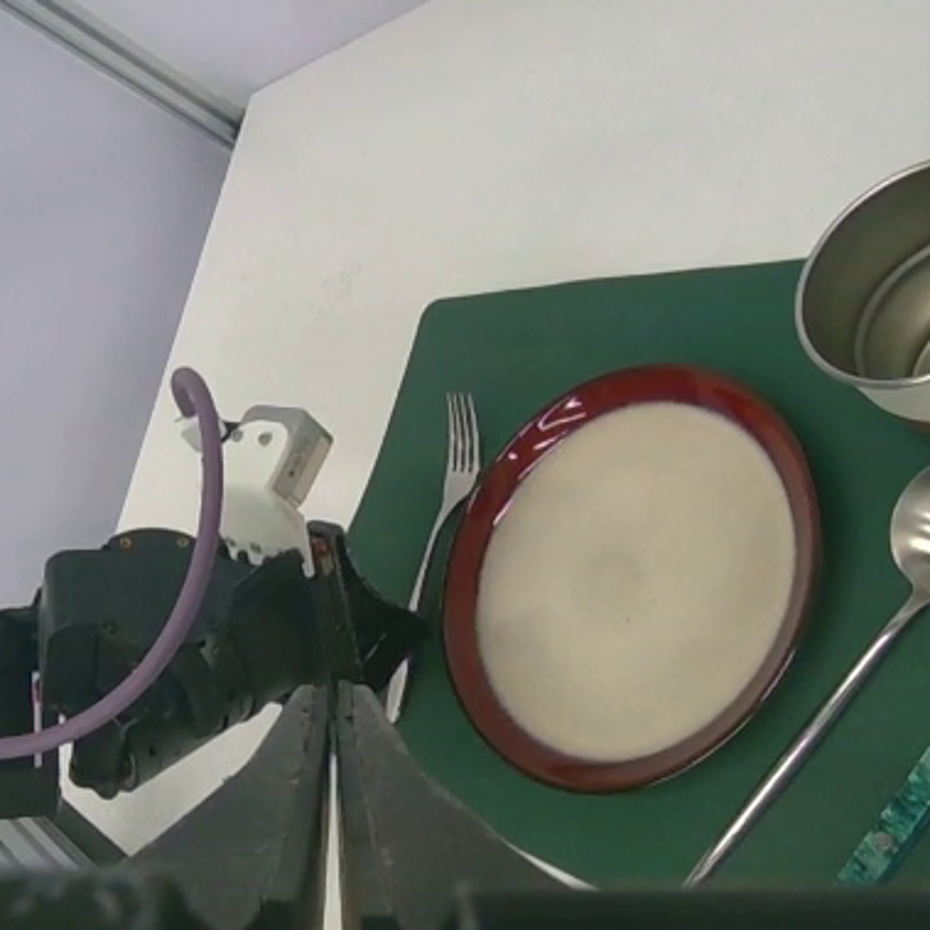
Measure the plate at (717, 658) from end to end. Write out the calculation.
True size ≈ 19.7 cm
Opposite edges: (554, 783), (708, 372)
Size in the image = √((708 − 554)² + (783 − 372)²) = 439 px
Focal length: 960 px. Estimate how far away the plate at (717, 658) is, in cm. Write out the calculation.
Distance from the camera = focal length × true size ÷ size in the image = 960 × 19.7 ÷ 439 = 43.1 cm
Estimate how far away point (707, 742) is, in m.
0.383
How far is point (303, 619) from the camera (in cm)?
42.3
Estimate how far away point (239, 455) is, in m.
0.425
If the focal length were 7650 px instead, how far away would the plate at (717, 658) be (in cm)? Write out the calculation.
Distance from the camera = focal length × true size ÷ size in the image = 7650 × 19.7 ÷ 439 = 343.3 cm
